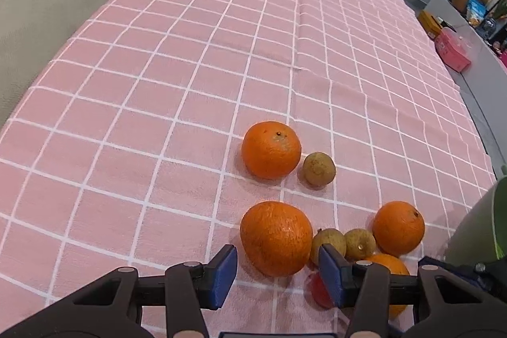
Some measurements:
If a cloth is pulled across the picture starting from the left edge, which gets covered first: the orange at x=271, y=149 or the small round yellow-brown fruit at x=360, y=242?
the orange

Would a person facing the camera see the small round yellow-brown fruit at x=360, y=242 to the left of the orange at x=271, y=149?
yes

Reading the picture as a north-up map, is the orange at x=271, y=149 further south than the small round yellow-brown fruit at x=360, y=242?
no

